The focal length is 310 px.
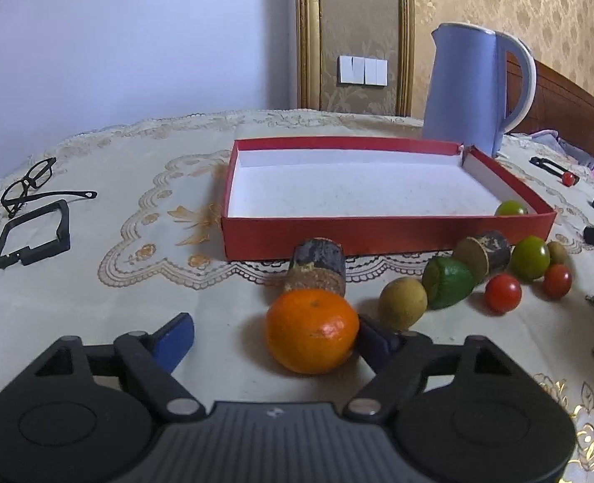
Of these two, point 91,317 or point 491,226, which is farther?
point 491,226

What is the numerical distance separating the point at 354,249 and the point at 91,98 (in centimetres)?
97.7

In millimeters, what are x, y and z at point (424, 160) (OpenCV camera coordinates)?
(169, -106, 376)

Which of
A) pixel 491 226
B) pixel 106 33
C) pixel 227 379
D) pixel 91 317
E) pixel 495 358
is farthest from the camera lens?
pixel 106 33

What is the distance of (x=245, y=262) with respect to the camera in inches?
8.27

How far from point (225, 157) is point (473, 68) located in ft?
1.343

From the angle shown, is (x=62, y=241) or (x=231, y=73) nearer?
(x=62, y=241)

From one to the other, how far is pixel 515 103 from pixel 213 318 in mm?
1458

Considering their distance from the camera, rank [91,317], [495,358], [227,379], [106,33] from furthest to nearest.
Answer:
[106,33] > [91,317] > [227,379] > [495,358]

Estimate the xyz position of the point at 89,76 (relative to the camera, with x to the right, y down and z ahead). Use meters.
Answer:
(-0.636, -0.521, 0.705)

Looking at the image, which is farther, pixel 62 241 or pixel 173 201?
pixel 173 201

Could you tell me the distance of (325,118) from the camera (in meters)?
0.600

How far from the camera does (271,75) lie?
2.912 ft

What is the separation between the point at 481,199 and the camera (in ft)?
1.009

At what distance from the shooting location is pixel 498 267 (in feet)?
0.598

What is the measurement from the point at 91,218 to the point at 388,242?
0.275m

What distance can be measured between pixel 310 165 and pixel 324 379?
270 millimetres

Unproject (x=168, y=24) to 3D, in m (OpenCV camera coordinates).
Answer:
(-0.375, -0.659, 0.706)

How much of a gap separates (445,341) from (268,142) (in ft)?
0.919

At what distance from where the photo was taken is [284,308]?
137 mm

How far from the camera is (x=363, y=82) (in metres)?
0.884

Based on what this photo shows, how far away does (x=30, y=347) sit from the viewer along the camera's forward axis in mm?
130

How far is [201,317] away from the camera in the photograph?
0.547 ft
